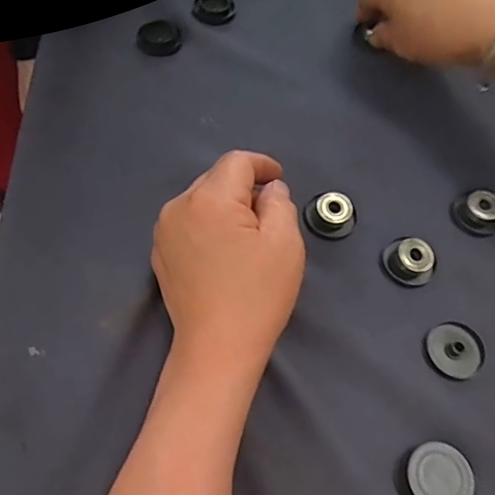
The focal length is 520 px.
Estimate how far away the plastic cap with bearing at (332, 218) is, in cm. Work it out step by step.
Edge pixels: (303, 215), (356, 215)
Real span ≈ 3.3 cm
Span in the image = 356 - 303 = 53 px
Distance from the camera = focal length × real span / span in the image = 520 × 3.3 / 53 = 32.4 cm
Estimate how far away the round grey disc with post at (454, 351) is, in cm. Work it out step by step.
Edge pixels: (425, 351), (483, 351)
Real span ≈ 3.2 cm
Span in the image = 483 - 425 = 58 px
Distance from the camera = focal length × real span / span in the image = 520 × 3.2 / 58 = 28.7 cm
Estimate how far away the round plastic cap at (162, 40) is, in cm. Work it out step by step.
Edge pixels: (136, 38), (181, 38)
Real span ≈ 3.4 cm
Span in the image = 181 - 136 = 45 px
Distance from the camera = focal length × real span / span in the image = 520 × 3.4 / 45 = 39.3 cm
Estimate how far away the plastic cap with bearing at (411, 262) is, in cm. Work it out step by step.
Edge pixels: (381, 262), (436, 262)
Real span ≈ 3.3 cm
Span in the image = 436 - 381 = 55 px
Distance from the camera = focal length × real span / span in the image = 520 × 3.3 / 55 = 31.2 cm
